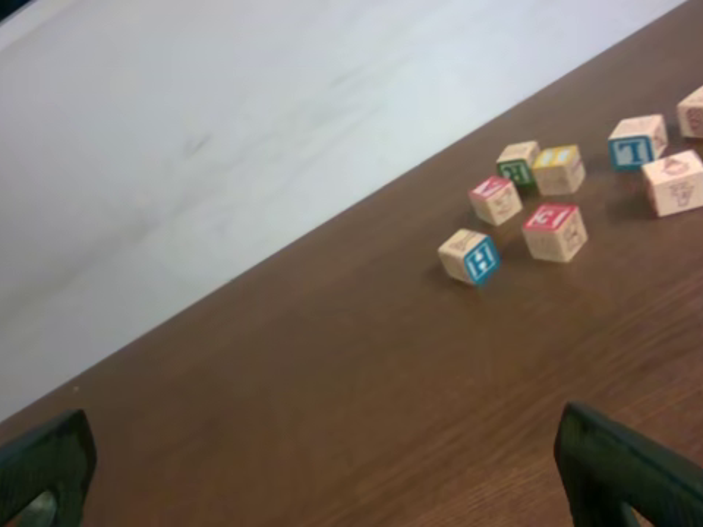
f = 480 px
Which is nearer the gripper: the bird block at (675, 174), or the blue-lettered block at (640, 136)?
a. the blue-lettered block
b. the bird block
b.
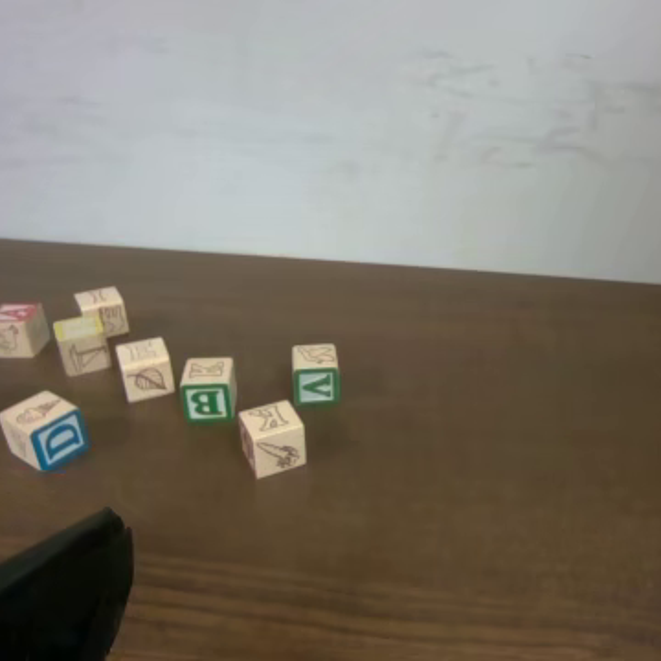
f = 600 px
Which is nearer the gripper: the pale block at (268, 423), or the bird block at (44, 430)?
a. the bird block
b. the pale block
b.
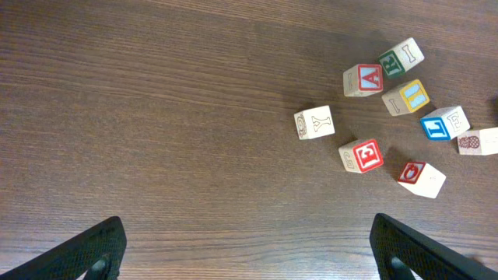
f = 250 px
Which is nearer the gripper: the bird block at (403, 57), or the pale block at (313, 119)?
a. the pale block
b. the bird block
a.
